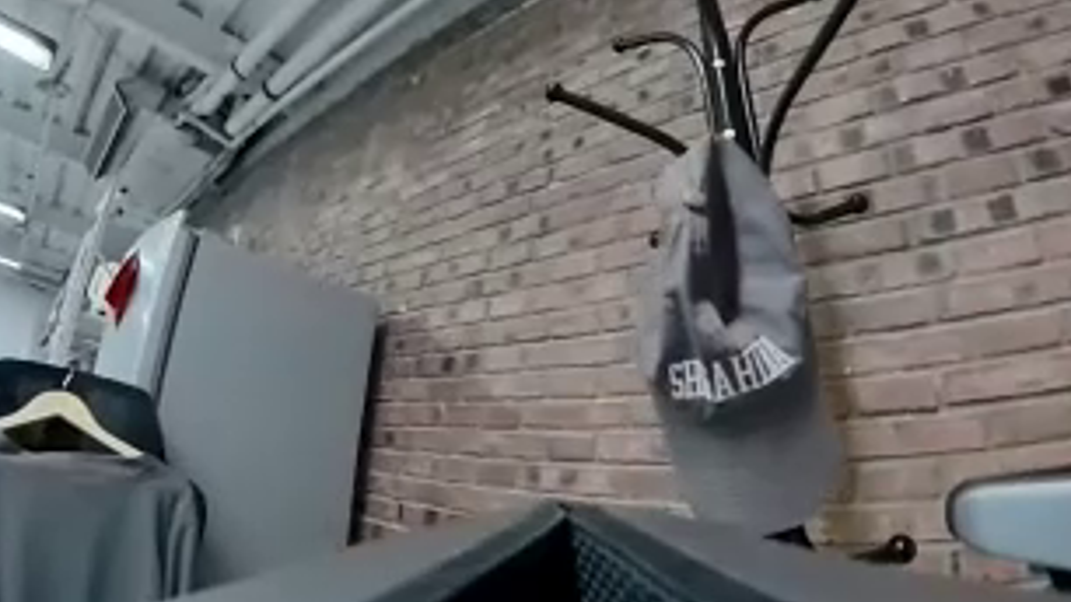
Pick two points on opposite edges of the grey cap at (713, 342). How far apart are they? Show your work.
Real size ≈ 11.3 cm
Edges: (643, 358), (807, 323)
Apparent size = sqrt((807 - 643)^2 + (358 - 323)^2) = 168 px
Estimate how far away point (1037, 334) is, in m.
0.567
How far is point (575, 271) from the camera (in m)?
1.070
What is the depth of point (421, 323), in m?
1.306
